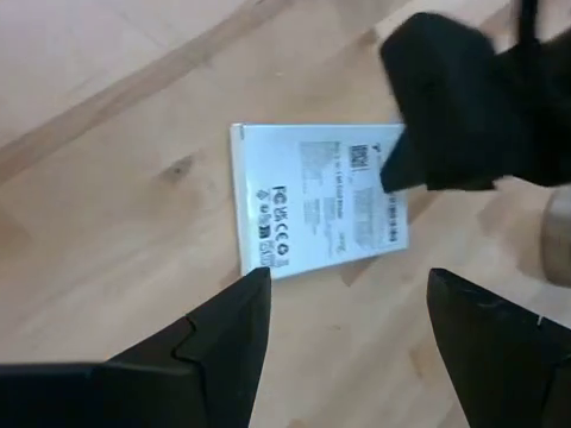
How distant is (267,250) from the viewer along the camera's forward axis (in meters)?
0.210

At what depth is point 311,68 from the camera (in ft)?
0.743

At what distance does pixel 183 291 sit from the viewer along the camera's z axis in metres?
0.208

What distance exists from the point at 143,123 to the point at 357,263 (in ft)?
0.518

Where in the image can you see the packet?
(319,195)

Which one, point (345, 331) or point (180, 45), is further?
point (345, 331)

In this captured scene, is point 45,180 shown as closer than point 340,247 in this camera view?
Yes

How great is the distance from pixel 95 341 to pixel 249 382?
138 millimetres

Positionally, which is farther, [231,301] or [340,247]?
[340,247]

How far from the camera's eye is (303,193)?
0.217 metres

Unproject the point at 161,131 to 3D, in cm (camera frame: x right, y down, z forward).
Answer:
(-6.0, -4.0, 19.3)

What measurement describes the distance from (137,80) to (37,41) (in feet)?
0.128

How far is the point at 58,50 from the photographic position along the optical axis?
0.557 ft

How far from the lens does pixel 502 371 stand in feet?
0.222

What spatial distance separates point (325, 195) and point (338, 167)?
1.9cm

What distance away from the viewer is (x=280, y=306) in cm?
23.7

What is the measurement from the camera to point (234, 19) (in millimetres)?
202

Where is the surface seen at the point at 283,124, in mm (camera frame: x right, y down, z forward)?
(-1, -51, 223)
